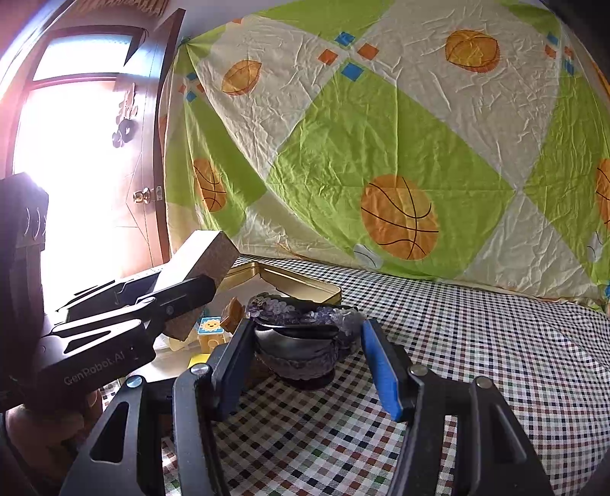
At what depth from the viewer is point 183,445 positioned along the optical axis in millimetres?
40

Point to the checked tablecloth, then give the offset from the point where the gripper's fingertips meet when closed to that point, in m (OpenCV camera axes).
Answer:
(477,343), offset (0.224, 0.071, 0.109)

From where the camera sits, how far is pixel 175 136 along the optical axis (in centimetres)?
60.9

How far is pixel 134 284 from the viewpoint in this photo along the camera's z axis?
0.137m

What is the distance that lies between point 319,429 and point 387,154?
426 mm

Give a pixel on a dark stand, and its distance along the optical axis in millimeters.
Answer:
(305, 336), 106 millimeters

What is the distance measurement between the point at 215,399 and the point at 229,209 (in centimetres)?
60.7

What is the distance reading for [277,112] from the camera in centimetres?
44.9

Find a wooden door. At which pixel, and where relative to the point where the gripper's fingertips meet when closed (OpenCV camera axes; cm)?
(141, 160), offset (-67.0, -44.7, 57.3)

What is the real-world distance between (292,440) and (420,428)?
0.146 metres

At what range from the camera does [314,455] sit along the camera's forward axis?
13.5 centimetres

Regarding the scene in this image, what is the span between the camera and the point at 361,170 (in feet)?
1.356

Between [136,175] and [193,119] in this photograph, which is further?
[136,175]

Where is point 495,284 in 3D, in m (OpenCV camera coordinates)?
(0.369, 0.041, 0.350)

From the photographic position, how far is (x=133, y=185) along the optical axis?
2.555ft

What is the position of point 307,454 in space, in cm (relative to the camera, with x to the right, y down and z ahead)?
(0.0, 14.7, 13.5)

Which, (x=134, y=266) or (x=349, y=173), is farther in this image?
(x=134, y=266)

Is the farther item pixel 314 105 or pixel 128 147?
pixel 128 147

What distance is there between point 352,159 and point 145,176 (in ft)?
2.596

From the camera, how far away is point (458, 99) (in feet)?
0.923
